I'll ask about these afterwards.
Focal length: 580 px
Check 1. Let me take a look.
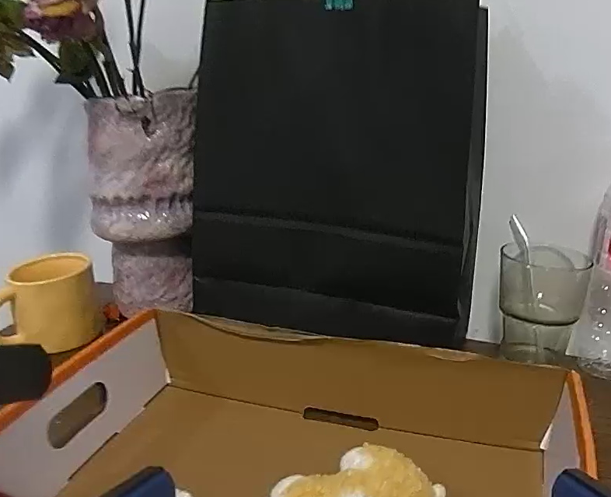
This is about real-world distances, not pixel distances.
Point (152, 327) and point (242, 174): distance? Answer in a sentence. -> A straight line from point (152, 327) to point (242, 174) would be 15.6 cm long.
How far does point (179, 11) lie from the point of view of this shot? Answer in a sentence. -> The estimated depth of point (179, 11) from the camera is 62.1 cm.
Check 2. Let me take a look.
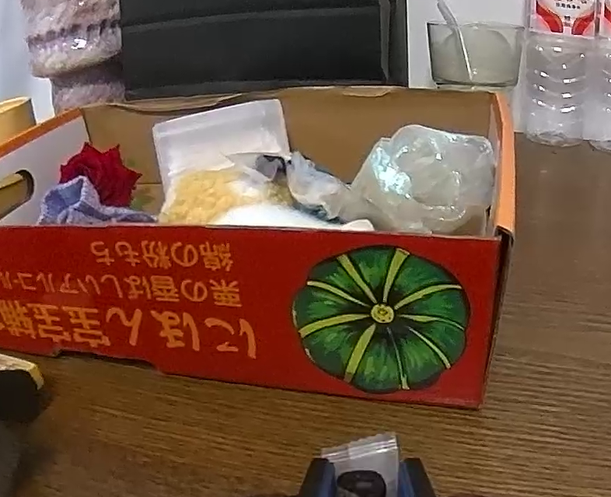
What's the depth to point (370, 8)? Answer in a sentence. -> The distance between the camera and point (370, 8) comes out to 43.0 cm.
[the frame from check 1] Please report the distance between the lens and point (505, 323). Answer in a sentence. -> Looking through the camera, point (505, 323) is about 50.8 cm away.
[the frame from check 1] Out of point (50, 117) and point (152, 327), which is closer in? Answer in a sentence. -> Looking at point (50, 117) and point (152, 327), the camera sits closer to point (152, 327).
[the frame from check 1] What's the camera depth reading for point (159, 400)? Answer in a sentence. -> The depth of point (159, 400) is 45.3 cm.
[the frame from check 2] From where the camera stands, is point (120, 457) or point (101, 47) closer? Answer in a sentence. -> Looking at point (120, 457) and point (101, 47), the camera sits closer to point (120, 457).
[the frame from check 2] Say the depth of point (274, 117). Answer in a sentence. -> In camera coordinates, point (274, 117) has a depth of 36.6 cm.
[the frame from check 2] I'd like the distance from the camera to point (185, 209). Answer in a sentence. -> Point (185, 209) has a depth from the camera of 25.6 cm.
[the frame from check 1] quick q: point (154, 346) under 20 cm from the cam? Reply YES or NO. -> NO.
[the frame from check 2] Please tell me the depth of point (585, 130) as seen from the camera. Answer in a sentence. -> The distance between the camera and point (585, 130) comes out to 48.4 cm.
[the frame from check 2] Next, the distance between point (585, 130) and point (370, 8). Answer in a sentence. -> The straight-line distance between point (585, 130) and point (370, 8) is 22.7 cm.
